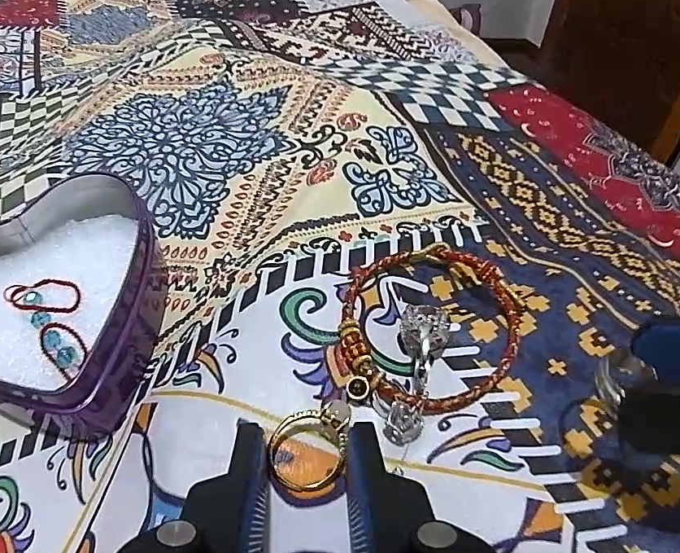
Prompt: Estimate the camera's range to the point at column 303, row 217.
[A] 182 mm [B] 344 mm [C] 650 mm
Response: [A]

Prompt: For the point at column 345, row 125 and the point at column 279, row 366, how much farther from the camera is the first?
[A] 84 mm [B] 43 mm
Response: [A]

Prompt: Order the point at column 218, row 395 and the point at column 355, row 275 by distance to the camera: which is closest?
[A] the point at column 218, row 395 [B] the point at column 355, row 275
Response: [A]

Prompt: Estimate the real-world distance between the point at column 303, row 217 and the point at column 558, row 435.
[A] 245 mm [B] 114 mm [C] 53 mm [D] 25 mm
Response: [B]

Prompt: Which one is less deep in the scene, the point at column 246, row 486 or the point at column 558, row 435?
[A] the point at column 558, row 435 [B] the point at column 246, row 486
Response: [B]

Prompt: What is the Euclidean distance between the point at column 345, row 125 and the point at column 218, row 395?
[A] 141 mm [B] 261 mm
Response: [A]

